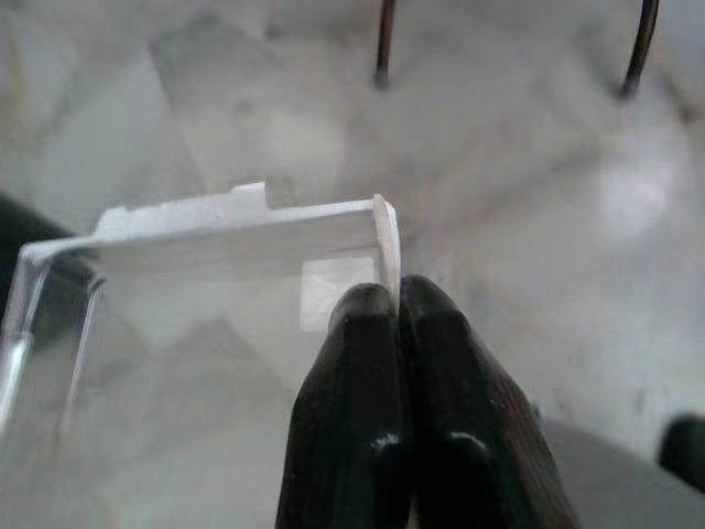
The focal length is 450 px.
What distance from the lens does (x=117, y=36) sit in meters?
0.93

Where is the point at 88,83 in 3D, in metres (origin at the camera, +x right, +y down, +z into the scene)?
(-0.545, -0.365, 0.905)

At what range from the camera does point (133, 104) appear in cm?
87.8

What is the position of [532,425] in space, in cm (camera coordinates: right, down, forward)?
(2.4, 2.2, 6.1)

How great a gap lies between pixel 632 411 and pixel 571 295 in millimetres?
167

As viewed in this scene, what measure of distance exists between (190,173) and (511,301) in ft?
1.98

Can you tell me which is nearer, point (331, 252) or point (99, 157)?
point (331, 252)

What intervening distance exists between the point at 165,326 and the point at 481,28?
0.81 metres

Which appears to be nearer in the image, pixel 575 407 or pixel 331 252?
pixel 331 252

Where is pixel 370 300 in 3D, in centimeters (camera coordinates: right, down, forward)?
(0.3, 0.7, 7.9)

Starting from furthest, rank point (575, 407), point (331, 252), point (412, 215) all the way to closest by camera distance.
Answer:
point (412, 215) > point (575, 407) > point (331, 252)

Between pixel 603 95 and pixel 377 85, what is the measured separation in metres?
0.41

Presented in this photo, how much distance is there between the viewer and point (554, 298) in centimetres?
64.2

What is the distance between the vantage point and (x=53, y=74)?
923 millimetres

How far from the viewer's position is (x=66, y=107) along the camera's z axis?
89.8cm

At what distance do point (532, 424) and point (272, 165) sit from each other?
0.80 meters

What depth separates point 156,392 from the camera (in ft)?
2.54

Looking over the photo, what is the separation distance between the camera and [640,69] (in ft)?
2.54

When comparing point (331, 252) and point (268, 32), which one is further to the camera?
point (268, 32)

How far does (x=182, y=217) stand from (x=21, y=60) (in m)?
1.13

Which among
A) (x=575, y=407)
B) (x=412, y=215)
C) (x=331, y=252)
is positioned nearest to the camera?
(x=331, y=252)

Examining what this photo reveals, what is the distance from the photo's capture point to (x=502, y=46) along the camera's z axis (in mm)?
853

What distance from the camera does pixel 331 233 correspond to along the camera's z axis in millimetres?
122
